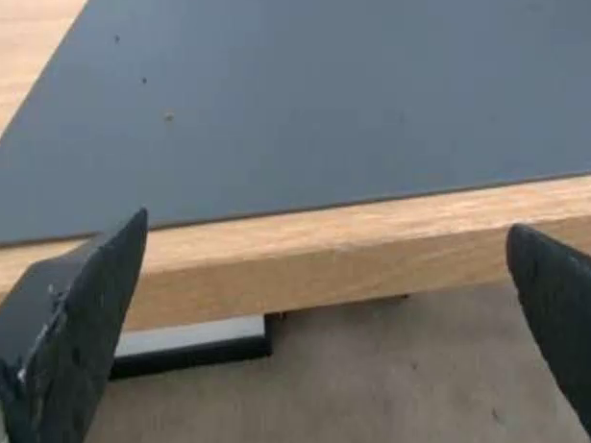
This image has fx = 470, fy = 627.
Of the spot at pixel (573, 153) and the spot at pixel (314, 388), the camera is closer to the spot at pixel (573, 153).
The straight-line distance between the spot at pixel (314, 388) and the spot at pixel (529, 436) is 18.9 inches.
Comparing the spot at pixel (427, 427) with the spot at pixel (218, 180), the object at greater depth is the spot at pixel (427, 427).
The spot at pixel (573, 153) and the spot at pixel (218, 180) are 6.5 inches apart.
In this image, the depth of the spot at pixel (564, 330) is roughly 4.1 inches.
Seen from the camera, the spot at pixel (9, 40) lies at a depth of 13.7 inches.
Measured in 3D, the distance from the spot at pixel (564, 330) to the spot at pixel (9, 40) is 15.2 inches.
The z-distance from the camera to the spot at pixel (529, 436) is 39.9 inches.
